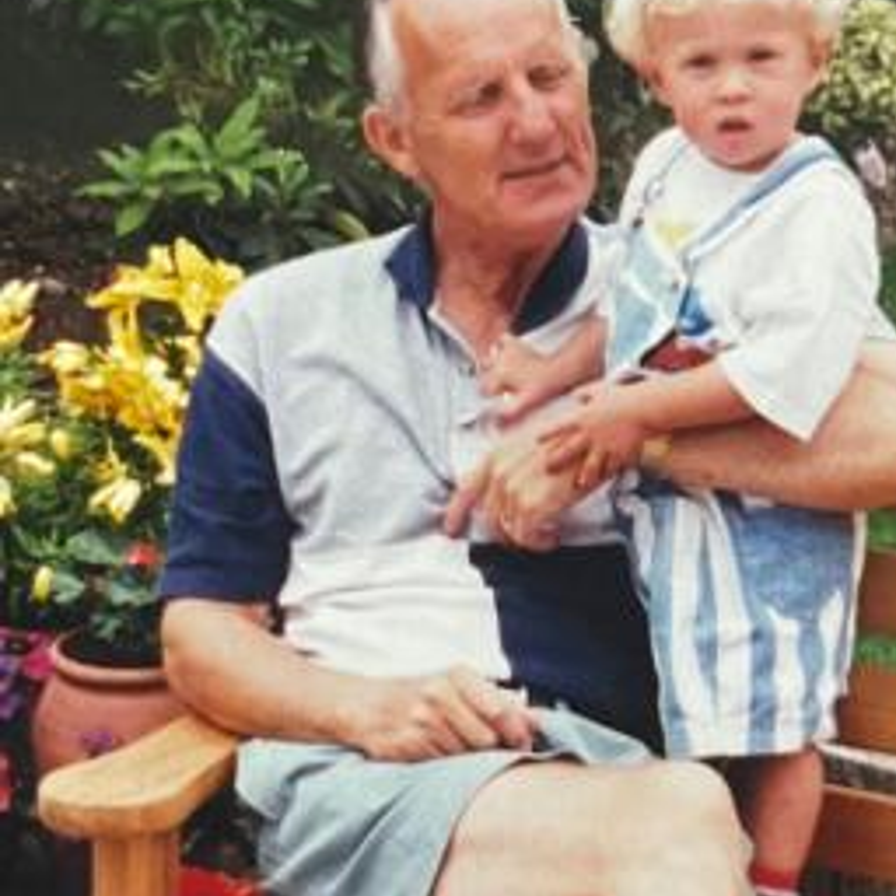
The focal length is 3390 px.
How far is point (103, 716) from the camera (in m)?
4.40
